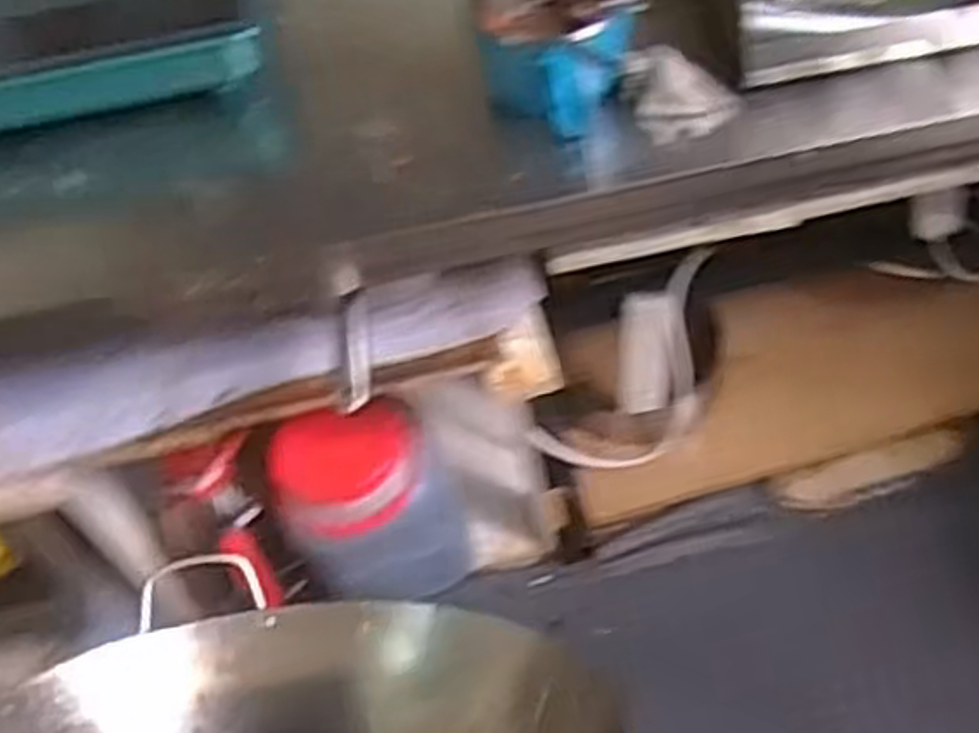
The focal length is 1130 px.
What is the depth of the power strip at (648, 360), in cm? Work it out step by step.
Edge pixels: (647, 292), (642, 414)
Actual span: about 16.4 cm
Span in the image = sqrt((647 - 642)^2 + (414 - 292)^2) = 122 px
Depth = focal length * actual span / span in the image = 1130 * 16.4 / 122 = 151.9 cm
